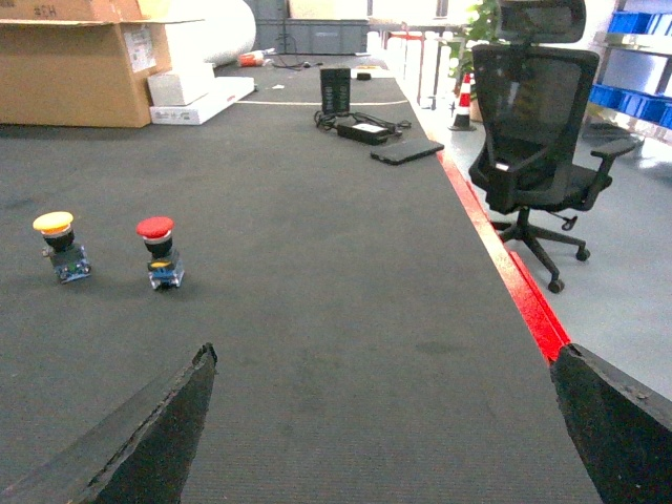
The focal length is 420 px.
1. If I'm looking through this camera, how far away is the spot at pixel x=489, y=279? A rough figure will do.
53 centimetres
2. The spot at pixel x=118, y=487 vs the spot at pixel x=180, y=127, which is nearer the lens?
the spot at pixel x=118, y=487
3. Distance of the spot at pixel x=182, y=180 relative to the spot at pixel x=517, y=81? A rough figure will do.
132 centimetres
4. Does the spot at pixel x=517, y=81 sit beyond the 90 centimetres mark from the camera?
yes
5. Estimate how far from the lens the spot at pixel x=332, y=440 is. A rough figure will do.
33 centimetres
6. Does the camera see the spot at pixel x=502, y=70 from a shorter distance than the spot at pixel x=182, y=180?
no
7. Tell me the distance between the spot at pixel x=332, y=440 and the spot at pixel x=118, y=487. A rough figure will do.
29 centimetres
